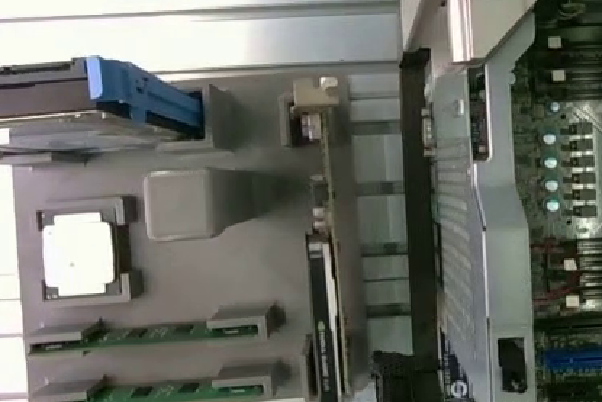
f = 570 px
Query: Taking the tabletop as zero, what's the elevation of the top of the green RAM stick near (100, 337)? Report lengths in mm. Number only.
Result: 26
